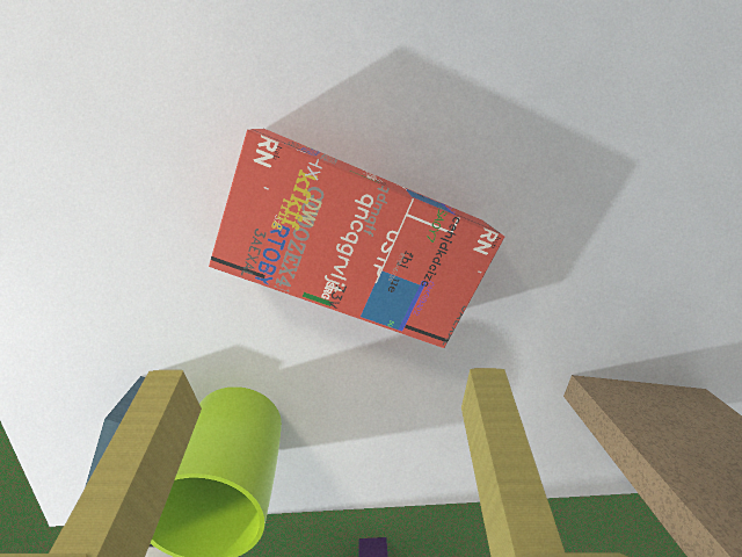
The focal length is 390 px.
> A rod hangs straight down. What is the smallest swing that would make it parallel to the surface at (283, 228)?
90°
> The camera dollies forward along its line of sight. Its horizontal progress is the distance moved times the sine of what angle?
22°
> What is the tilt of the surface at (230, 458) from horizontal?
89°
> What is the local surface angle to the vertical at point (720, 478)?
0°
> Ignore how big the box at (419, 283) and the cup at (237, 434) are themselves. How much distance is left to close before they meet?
10 cm
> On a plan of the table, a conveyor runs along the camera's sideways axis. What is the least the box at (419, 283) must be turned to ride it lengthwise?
22°
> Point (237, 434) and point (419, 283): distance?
14 cm
